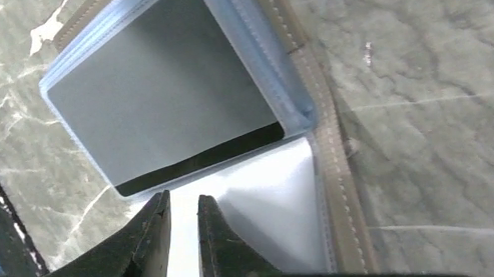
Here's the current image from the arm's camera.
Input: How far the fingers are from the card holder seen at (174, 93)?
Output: 3.8 cm
